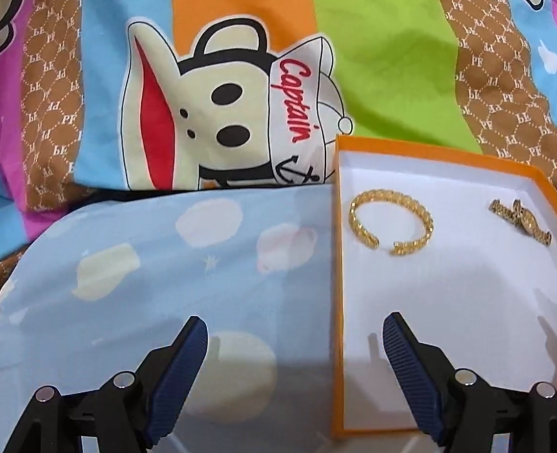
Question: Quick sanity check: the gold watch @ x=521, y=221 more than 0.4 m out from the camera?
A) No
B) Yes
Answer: A)

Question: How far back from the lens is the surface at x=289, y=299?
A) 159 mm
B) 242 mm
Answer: A)

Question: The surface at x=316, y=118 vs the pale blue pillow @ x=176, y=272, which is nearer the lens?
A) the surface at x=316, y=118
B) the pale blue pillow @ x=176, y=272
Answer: B)

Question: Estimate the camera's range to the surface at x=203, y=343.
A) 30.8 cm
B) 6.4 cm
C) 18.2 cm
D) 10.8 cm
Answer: D)

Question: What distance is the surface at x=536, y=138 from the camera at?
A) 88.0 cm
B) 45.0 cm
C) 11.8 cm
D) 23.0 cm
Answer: D)

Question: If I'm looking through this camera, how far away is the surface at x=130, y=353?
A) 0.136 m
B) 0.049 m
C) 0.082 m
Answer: A)

